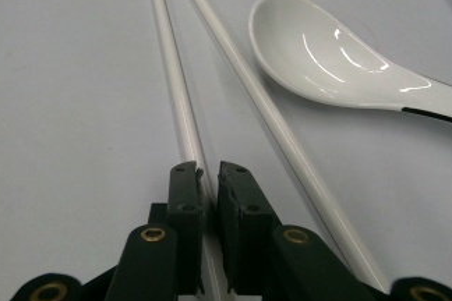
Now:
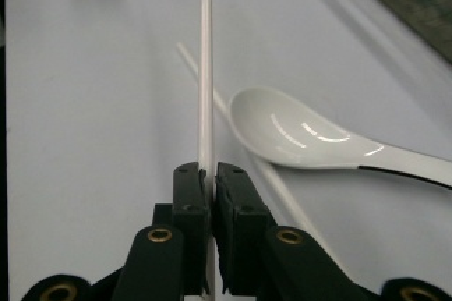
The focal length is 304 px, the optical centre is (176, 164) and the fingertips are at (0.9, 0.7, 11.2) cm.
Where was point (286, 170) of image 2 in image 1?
[315, 105]
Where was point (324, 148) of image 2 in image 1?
[360, 81]
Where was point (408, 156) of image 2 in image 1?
out of view
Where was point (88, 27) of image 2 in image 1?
out of view
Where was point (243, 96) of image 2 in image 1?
[269, 8]
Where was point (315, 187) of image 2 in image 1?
[347, 127]
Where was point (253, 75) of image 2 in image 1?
out of view
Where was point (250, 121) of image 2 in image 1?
[275, 42]
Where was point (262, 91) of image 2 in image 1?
[293, 2]
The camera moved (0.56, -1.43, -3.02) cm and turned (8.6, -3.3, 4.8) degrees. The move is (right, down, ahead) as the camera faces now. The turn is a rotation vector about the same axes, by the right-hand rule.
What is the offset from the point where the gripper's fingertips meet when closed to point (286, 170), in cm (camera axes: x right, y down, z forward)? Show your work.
Match in image 1: (315, 105)
Lens distortion: small
Without the rotation = (315, 105) rotated by (-8.6, 3.3, -4.8) degrees = (330, 138)
Shift in x = 330 - 286 = 44 px
Pixels from centre = 330 - 176 = 154 px
Depth = (focal length × move right - pixels from centre × move ahead) / shift = (304 × 0.56 - 154 × (-3.02)) / 44 = (170.24 - (-465.08)) / 44 = 635.32 / 44 = 14.4 cm
Right of the camera = (x - centre x) × depth / focal length = (286 - 176) × 14.4 / 304 = 5.2 cm
Down from the camera = (y - centre y) × depth / focal length = (170 - 164) × 14.4 / 304 = 0.3 cm
From the fingertips = (right, down, depth) - fingertips = (5.2, 0.3, 14.4) - (0.9, 0.7, 11.2) = (4.3, -0.4, 3.2) cm
If I closed now, would that point be between the fingertips? no
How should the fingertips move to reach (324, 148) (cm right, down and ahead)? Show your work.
Match in image 1: (360, 81)
Lens distortion: small
Without the rotation = (360, 81) rotated by (-8.6, 3.3, -4.8) degrees = (372, 111)
Shift in x = 372 - 324 = 48 px
Pixels from centre = 372 - 176 = 196 px
Depth = (focal length × move right - pixels from centre × move ahead) / shift = (304 × 0.56 - 196 × (-3.02)) / 48 = (170.24 - (-591.92)) / 48 = 762.16 / 48 = 15.9 cm
Right of the camera = (x - centre x) × depth / focal length = (324 - 176) × 15.9 / 304 = 7.7 cm
Down from the camera = (y - centre y) × depth / focal length = (148 - 164) × 15.9 / 304 = -0.8 cm
From the fingertips = (right, down, depth) - fingertips = (7.7, -0.8, 15.9) - (0.9, 0.7, 11.2) = (6.8, -1.5, 4.7) cm
If I closed now, would that point be between the fingertips? no
